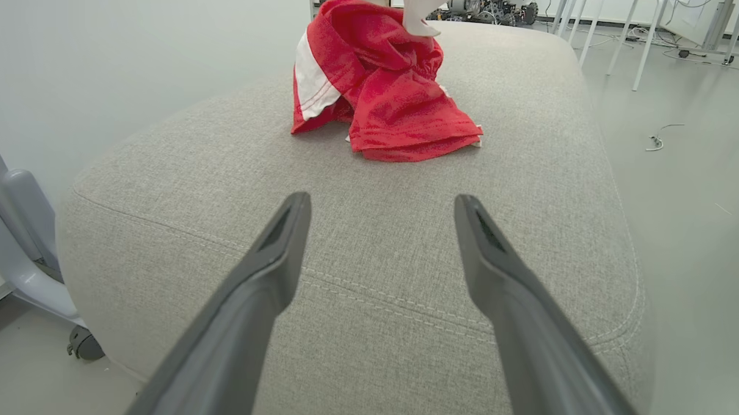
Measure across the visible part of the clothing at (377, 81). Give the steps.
Actual span ~ 14.4 cm
Edge pixels: (295, 61), (454, 101)
Span in the image = sqrt((454 - 295)**2 + (101 - 61)**2) = 164 px
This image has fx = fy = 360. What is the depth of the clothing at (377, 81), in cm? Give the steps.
Distance from the camera = focal length * actual span / span in the image = 360 * 14.4 / 164 = 31.6 cm
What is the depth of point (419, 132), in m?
0.302
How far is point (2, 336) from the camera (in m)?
0.533
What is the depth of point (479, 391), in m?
0.202
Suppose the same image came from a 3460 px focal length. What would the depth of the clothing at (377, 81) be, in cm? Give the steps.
Distance from the camera = focal length * actual span / span in the image = 3460 * 14.4 / 164 = 303.8 cm
